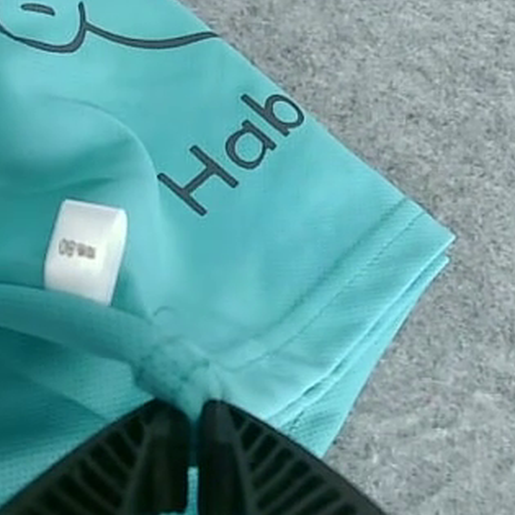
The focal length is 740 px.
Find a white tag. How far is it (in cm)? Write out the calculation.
Position in the image: (87, 246)
Opposite edges: (75, 293), (98, 204)
Size in pixels = sqrt((98 - 75)^2 + (293 - 204)^2) = 92 px
True size: about 1.9 cm
Depth = focal length * true size / size in pixels = 740 * 1.9 / 92 = 15.3 cm
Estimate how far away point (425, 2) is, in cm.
28.1
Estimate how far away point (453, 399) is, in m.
0.23
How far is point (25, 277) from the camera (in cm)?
16.1
